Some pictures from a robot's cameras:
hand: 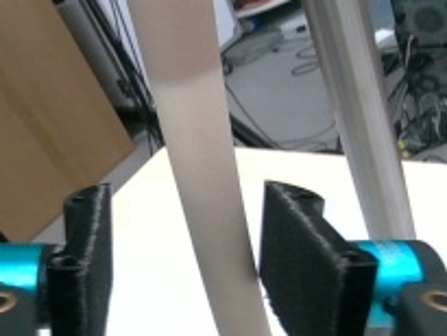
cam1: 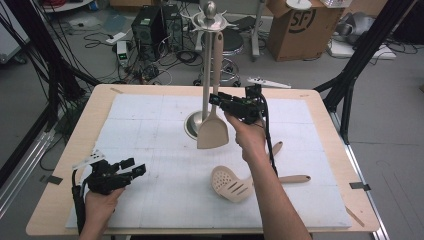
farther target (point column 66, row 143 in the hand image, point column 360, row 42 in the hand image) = point column 66, row 143 in the hand image
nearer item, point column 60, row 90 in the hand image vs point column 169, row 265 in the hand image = point column 169, row 265 in the hand image
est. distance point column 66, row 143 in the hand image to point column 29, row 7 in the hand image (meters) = 0.6
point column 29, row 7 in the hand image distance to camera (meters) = 1.9
